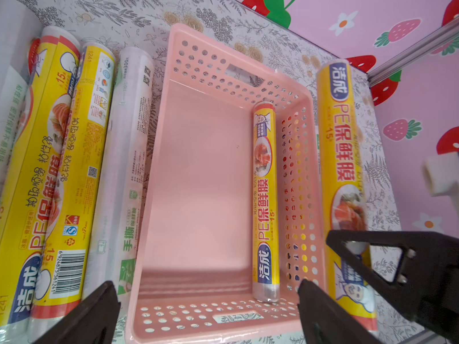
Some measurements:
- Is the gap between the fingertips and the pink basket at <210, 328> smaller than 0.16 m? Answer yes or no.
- Yes.
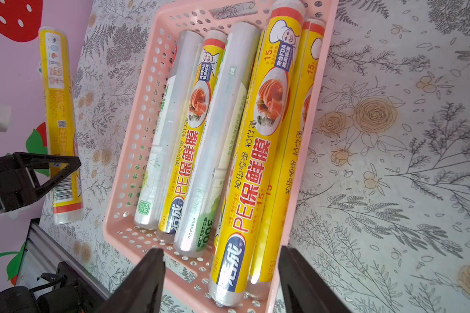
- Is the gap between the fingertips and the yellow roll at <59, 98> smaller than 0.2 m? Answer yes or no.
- No.
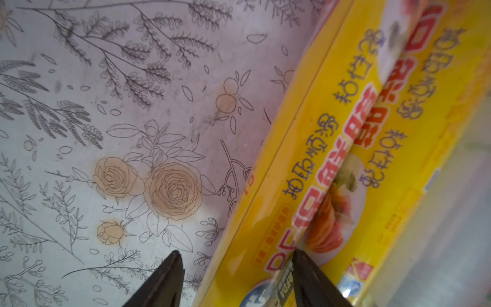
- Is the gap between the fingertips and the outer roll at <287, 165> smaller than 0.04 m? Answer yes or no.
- No.
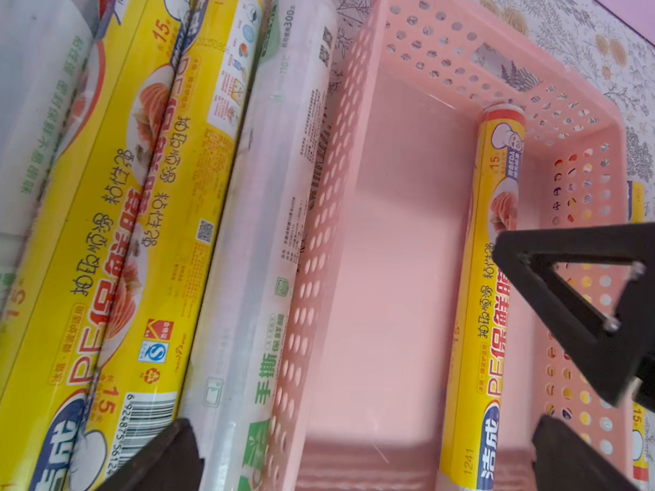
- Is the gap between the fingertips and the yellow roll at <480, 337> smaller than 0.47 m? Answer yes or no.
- Yes.
